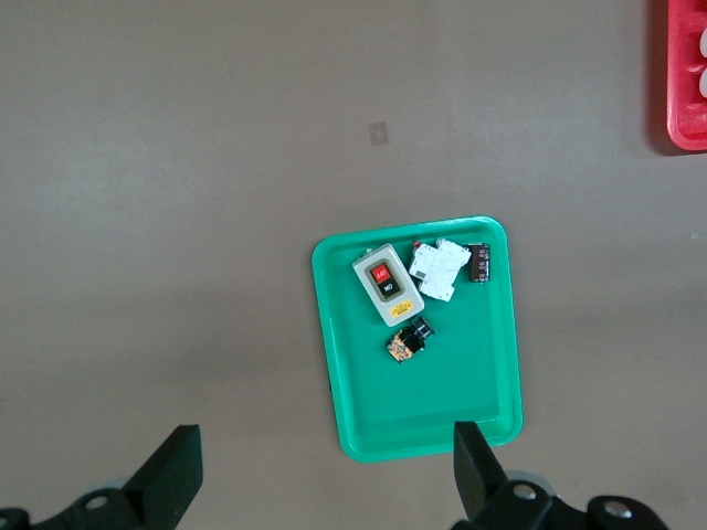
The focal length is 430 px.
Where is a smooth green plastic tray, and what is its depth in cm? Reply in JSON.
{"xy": [399, 411], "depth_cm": 63.0}
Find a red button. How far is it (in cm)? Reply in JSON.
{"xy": [381, 273], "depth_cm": 55.2}
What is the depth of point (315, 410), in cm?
63.3
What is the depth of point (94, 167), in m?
0.583
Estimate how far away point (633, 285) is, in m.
0.603
